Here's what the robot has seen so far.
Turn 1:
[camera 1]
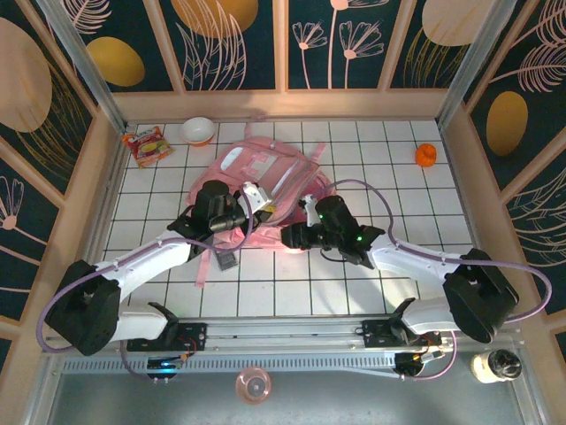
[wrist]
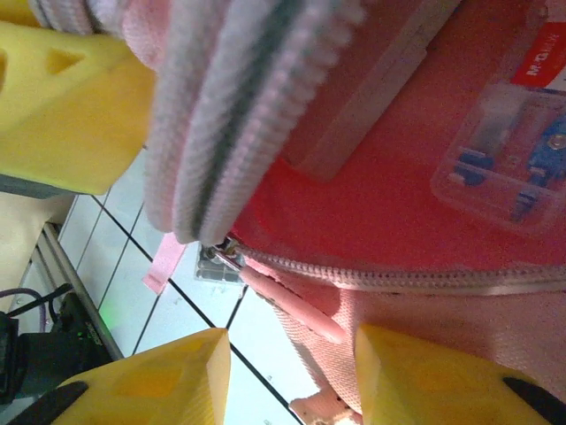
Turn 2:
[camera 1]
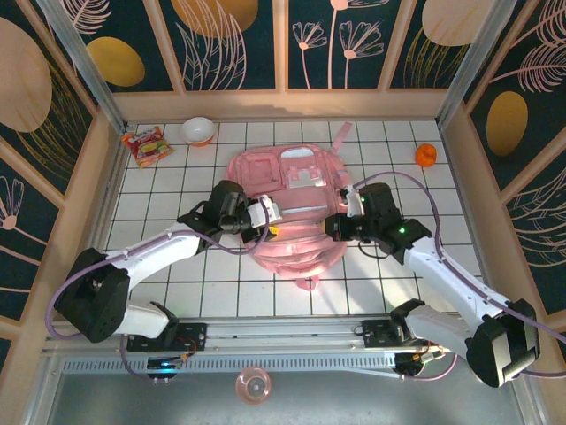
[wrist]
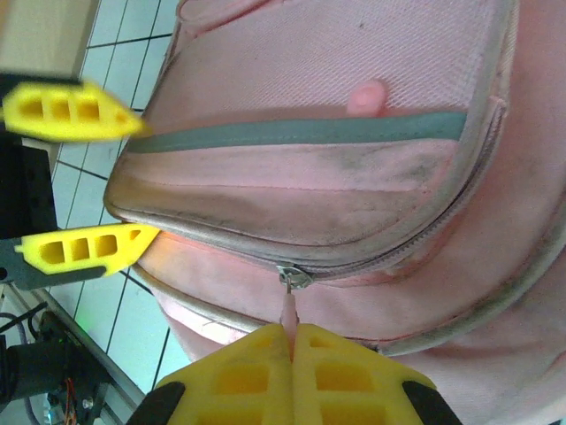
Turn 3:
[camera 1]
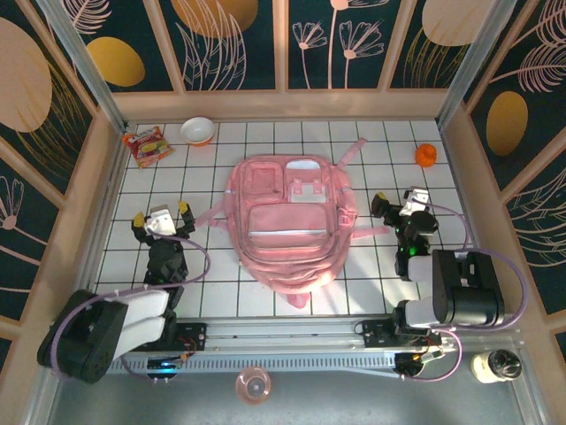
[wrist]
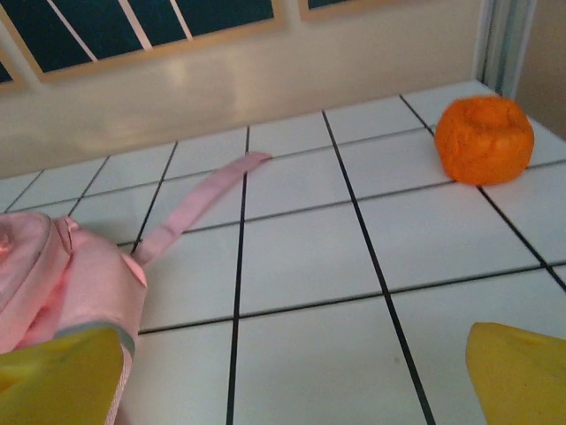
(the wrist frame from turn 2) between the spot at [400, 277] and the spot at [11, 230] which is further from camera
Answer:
the spot at [11, 230]
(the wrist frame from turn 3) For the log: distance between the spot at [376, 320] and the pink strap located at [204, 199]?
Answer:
0.200 m
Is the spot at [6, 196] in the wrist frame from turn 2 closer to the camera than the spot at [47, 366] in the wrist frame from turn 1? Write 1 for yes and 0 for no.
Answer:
1
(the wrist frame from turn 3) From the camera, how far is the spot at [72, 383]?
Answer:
0.074 m
